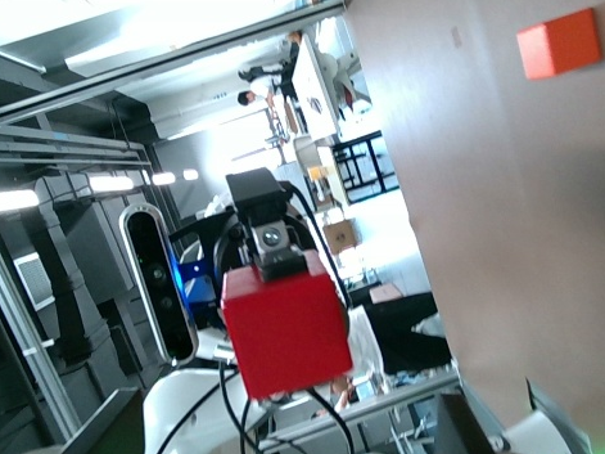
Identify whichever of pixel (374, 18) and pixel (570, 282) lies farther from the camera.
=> Pixel (374, 18) is the farther one.
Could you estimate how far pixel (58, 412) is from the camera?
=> Its depth is about 1532 millimeters.
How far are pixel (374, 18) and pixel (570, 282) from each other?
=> The distance is about 771 millimeters.
